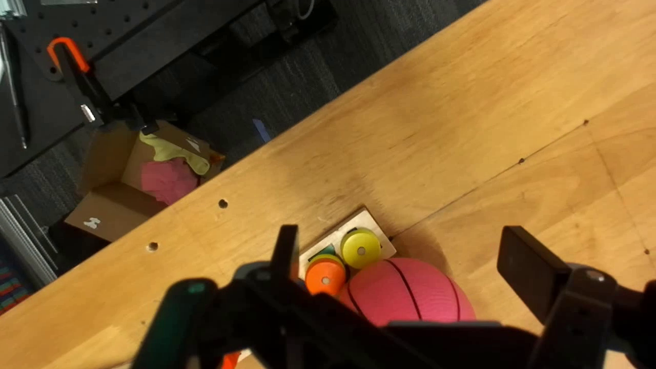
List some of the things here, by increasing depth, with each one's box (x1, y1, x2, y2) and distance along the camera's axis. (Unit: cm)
1. pink basketball: [340, 258, 475, 326], 29.0 cm
2. orange clamp: [47, 37, 90, 73], 41.4 cm
3. black pen: [0, 22, 29, 149], 42.0 cm
4. cardboard box: [66, 121, 224, 242], 104.9 cm
5. yellow cloth: [139, 132, 210, 175], 117.6 cm
6. pink cloth: [141, 158, 198, 205], 119.3 cm

